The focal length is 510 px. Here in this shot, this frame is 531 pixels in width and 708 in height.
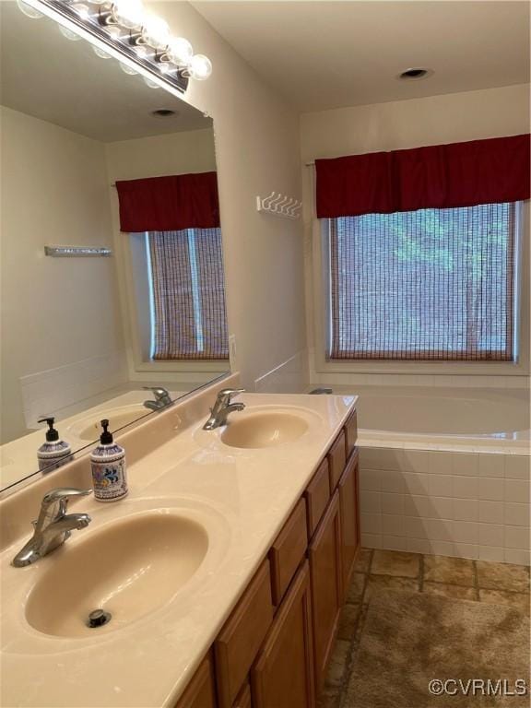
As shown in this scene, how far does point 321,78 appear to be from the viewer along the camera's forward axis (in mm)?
2820

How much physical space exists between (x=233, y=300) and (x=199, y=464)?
3.38 ft

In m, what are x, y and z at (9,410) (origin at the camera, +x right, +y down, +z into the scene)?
(-0.58, 0.13, 1.17)

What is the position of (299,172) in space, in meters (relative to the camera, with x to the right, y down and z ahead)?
(0.23, -1.23, 3.47)

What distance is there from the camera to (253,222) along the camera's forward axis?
8.58 ft

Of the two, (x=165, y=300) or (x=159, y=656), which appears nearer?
(x=159, y=656)

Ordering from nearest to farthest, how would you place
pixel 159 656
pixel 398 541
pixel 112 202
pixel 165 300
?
pixel 159 656
pixel 112 202
pixel 165 300
pixel 398 541

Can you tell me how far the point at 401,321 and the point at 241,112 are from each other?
1768mm

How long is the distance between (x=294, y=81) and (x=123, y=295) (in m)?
1.90

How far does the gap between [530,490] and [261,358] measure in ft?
4.61

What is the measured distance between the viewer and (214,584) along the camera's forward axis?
0.91 meters

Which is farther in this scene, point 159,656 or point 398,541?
point 398,541

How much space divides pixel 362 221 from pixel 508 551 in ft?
7.19

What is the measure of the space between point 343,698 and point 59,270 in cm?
161

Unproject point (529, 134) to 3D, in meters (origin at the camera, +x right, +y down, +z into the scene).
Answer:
(1.57, -1.30, 3.05)

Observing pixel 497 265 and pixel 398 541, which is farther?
pixel 497 265

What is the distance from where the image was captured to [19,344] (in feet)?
3.97

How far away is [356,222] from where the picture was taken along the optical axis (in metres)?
3.53

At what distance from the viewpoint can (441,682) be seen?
5.72ft

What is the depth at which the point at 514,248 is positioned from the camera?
3.26m

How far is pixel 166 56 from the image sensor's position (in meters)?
1.74

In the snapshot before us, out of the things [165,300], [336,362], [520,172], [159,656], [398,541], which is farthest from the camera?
[336,362]

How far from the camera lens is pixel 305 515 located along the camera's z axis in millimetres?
1396
